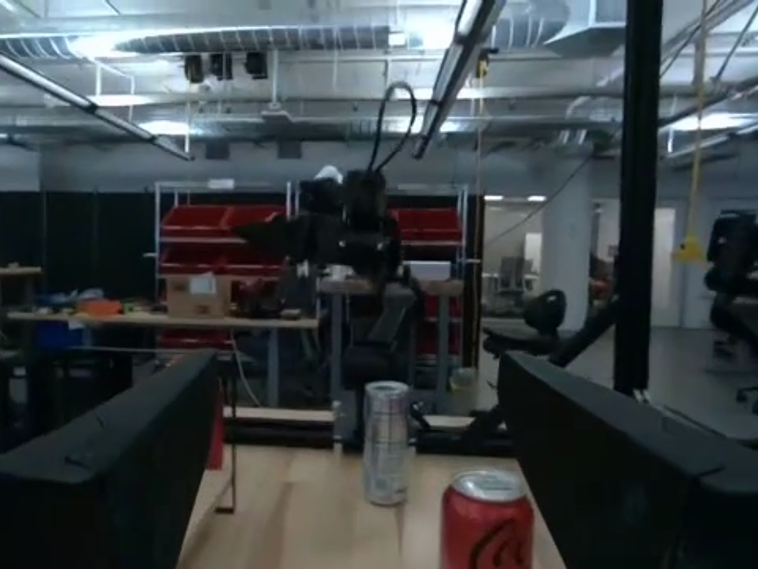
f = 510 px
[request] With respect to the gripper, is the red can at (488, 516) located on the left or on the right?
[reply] Right.
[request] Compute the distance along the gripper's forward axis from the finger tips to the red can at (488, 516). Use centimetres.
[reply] 17.8 centimeters.
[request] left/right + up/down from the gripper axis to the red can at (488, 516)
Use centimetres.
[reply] Right 10.1 centimeters; down 20.8 centimeters.
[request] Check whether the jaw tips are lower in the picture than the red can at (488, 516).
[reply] No.
